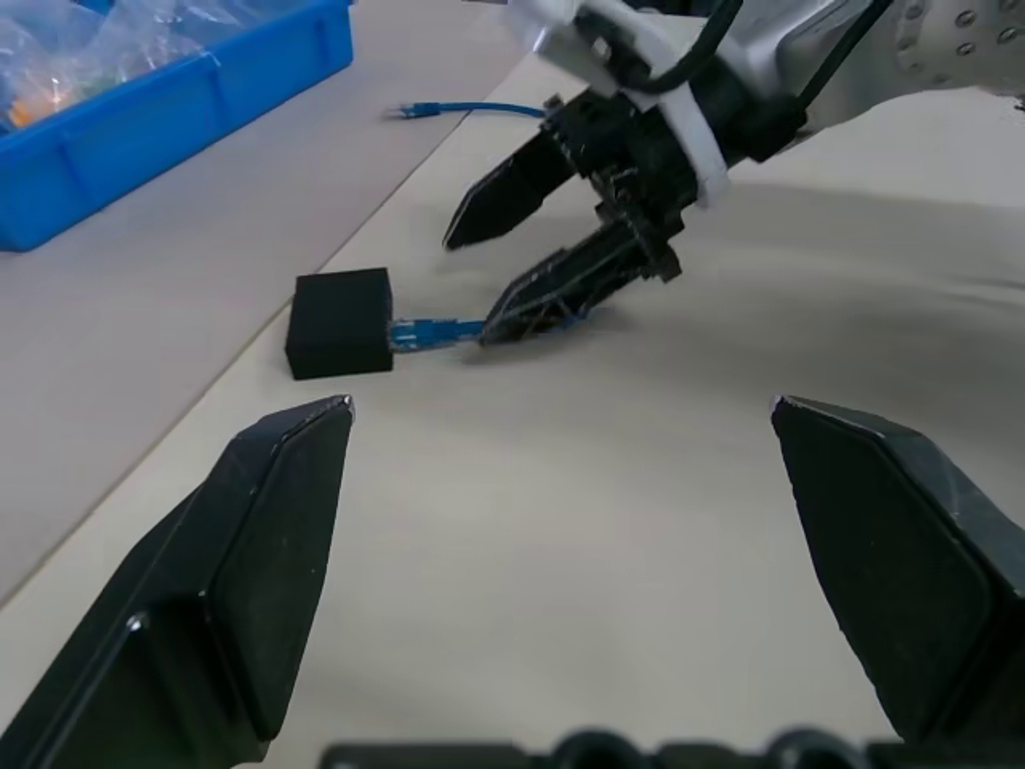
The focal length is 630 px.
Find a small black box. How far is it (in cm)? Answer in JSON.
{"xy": [340, 327], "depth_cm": 26.4}
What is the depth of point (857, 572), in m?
0.080
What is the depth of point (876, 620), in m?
0.076
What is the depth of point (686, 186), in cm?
24.0
